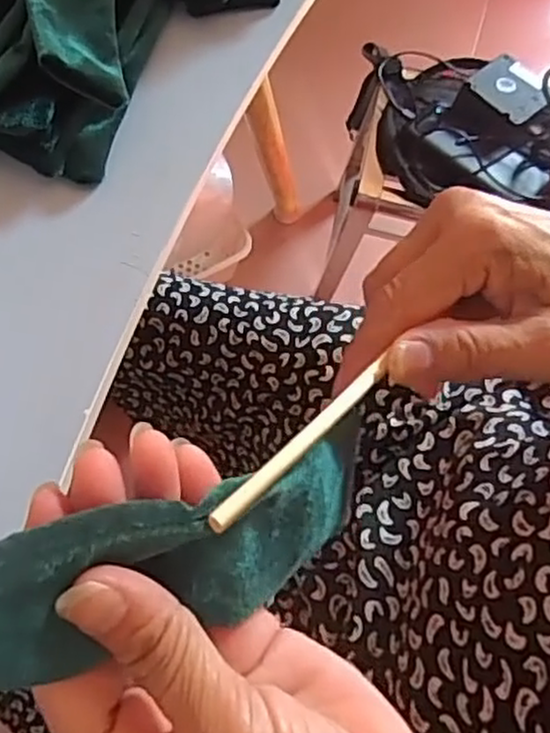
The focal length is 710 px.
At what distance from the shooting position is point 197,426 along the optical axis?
562 mm

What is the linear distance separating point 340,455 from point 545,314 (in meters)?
0.09

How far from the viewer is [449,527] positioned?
0.39m

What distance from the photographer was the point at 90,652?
0.20m

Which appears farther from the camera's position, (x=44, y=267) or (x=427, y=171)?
(x=427, y=171)

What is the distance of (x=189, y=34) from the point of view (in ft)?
1.14

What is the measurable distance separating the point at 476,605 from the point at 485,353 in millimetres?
139

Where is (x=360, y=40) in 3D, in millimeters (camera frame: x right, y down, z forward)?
(181, -684, 1422)

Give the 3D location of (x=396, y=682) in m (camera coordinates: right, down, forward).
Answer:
(0.054, 0.147, 0.390)

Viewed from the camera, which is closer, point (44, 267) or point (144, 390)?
point (44, 267)

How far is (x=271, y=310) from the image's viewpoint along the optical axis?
0.51 metres

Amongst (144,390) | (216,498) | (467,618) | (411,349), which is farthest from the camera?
(144,390)

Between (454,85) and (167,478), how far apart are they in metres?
0.76

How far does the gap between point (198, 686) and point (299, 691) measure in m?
0.05

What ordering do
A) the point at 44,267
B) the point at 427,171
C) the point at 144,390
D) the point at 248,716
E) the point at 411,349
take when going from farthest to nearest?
1. the point at 427,171
2. the point at 144,390
3. the point at 44,267
4. the point at 411,349
5. the point at 248,716

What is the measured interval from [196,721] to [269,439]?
33.0 centimetres

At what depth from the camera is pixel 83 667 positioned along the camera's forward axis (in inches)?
7.94

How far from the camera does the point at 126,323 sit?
294 millimetres

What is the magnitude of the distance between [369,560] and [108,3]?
0.32 metres

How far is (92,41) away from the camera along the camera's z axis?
29.7 centimetres

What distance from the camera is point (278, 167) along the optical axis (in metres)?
0.90

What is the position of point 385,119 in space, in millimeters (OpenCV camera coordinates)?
(127, -286, 799)

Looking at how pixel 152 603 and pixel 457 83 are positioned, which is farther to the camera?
pixel 457 83
